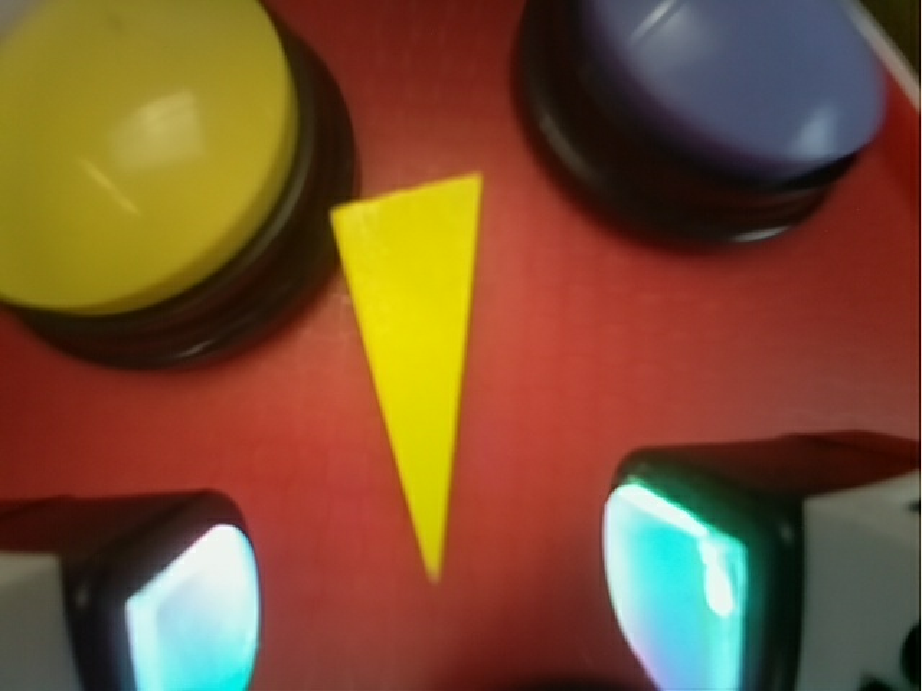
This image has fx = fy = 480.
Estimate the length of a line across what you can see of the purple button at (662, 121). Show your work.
True size ≈ 7.5 cm
Opposite edges: (526, 121), (882, 121)
Apparent size = 882 - 526 = 356 px
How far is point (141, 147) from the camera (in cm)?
7.3
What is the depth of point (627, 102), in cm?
8.8
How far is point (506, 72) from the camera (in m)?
0.113
